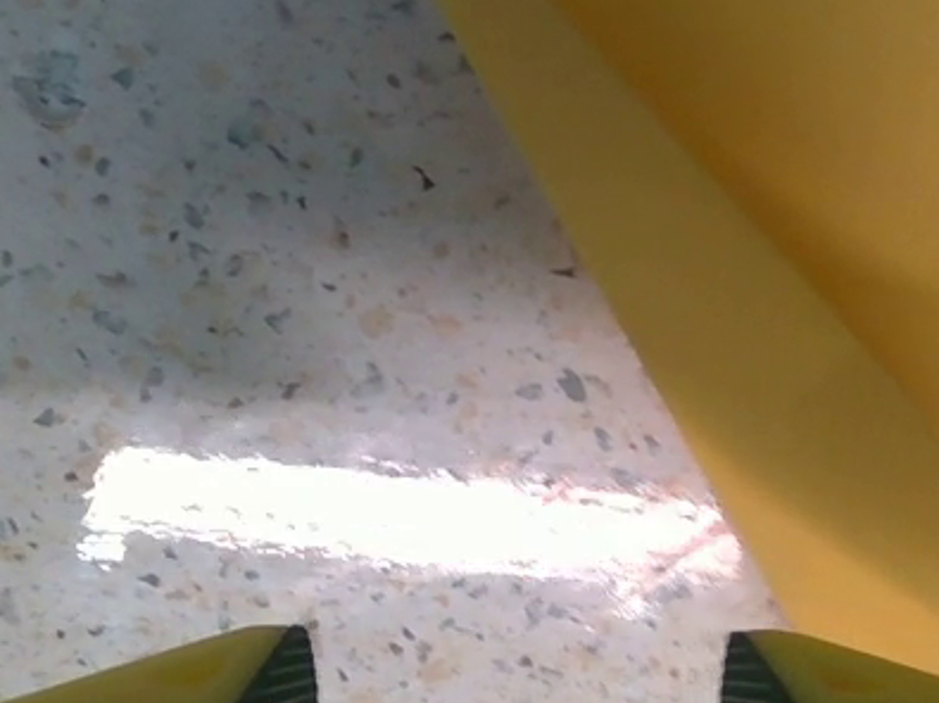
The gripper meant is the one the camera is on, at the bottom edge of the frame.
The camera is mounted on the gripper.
(1) For alignment with the paper located at (861, 77), is a rightward move of the end effector required?
Solution: yep
(2) What is the vertical displacement of the paper located at (861, 77) from the gripper axis in the gripper frame, in inches? Reply in plain English.
Solution: Around 1.9 inches up, I think.
(3) Tell me the along-axis distance from the gripper's tips to the paper located at (861, 77). I need it in inches. Reply in plain English.
Solution: The paper located at (861, 77) is 2.0 inches ahead.
